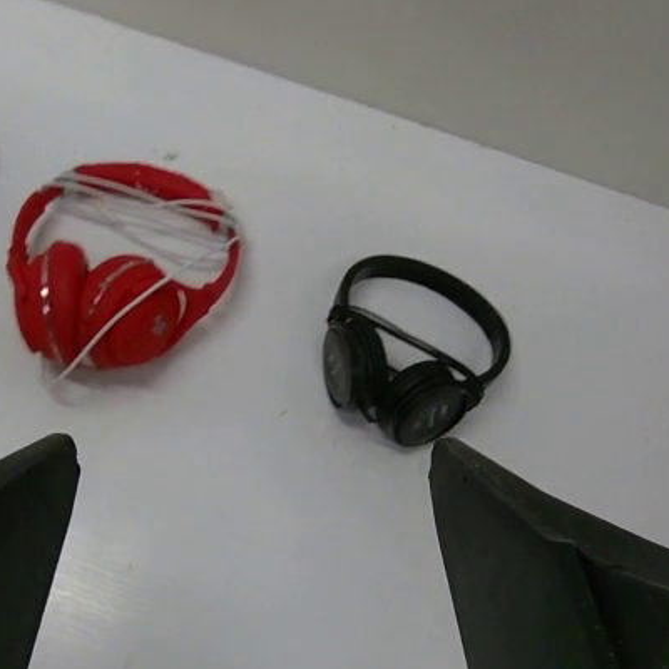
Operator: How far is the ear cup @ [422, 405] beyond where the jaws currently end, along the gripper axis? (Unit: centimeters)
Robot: That'd be 20.6 cm.
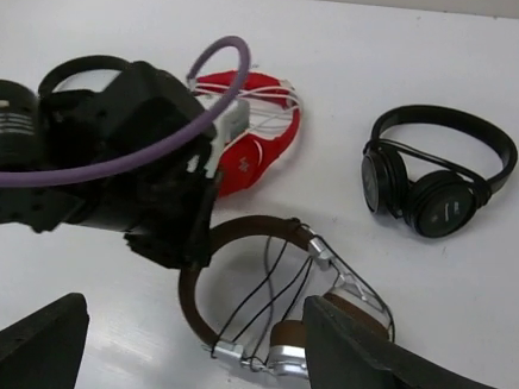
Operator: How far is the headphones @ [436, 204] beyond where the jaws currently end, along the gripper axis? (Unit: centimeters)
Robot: That'd be 24.2 cm.
